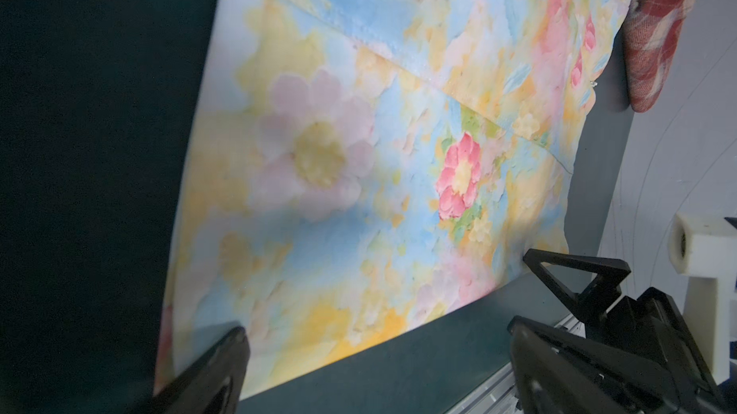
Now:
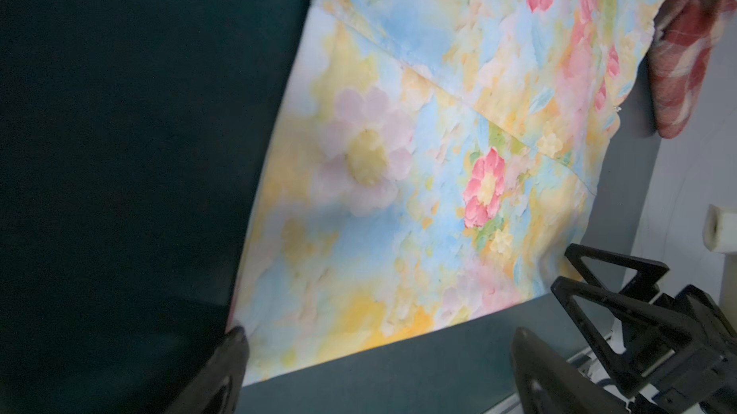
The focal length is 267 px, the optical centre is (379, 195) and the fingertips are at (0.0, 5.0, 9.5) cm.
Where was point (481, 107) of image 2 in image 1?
[452, 89]
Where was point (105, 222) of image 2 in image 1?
out of view
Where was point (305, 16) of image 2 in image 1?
out of view
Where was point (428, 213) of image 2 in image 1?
[398, 210]
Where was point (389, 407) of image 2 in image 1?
[363, 412]
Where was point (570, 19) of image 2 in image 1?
out of view
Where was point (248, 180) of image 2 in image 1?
[161, 195]
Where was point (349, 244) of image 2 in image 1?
[306, 254]
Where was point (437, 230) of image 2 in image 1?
[409, 226]
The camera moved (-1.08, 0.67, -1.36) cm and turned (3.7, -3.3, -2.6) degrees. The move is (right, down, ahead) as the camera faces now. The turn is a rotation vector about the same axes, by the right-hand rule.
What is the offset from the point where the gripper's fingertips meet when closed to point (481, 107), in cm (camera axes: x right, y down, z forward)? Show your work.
Same point in image 1: (452, 89)
Lens distortion: small, but non-square pixels can throw off triangulation
Depth ≈ 15.0 cm
Right of the camera ≈ 5.8 cm
Down from the camera ≈ -4.6 cm
Offset = (right, down, depth) - fingertips = (5.8, -4.6, 15.0) - (0.0, 5.0, 9.5) = (5.8, -9.6, 5.5) cm
If I closed now, would that point be between the fingertips? no
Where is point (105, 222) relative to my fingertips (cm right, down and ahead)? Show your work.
Same point in image 1: out of view, so can't triangulate
Depth ≈ 6.9 cm
Right of the camera = (x - centre x) * depth / focal length = (105 - 379) * 6.9 / 267 = -7.1 cm
Down from the camera = (y - centre y) * depth / focal length = (222 - 195) * 6.9 / 267 = 0.7 cm
Offset = (right, down, depth) - fingertips = (-7.1, 0.7, 6.9) - (0.0, 5.0, 9.5) = (-7.1, -4.3, -2.6) cm
If I closed now, would that point be between the fingertips? no
